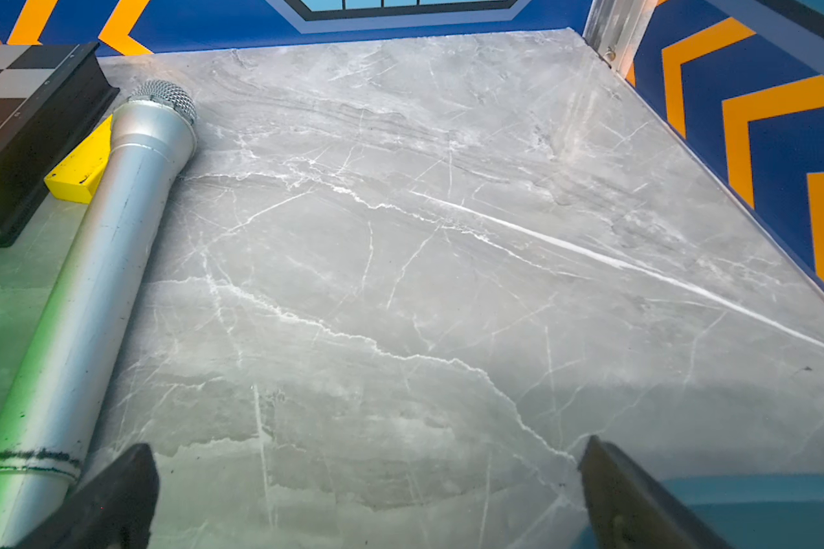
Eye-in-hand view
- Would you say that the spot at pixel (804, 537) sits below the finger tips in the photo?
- Yes
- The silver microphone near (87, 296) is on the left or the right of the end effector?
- Left
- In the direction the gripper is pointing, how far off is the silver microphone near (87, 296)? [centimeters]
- Roughly 9.0 cm
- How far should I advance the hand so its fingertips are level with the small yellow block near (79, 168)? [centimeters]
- Roughly 18.6 cm
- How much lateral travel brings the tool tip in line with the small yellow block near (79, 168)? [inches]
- Left by 7.1 in
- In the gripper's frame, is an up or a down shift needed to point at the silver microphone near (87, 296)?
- Down
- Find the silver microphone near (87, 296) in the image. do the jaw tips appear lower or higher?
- Lower
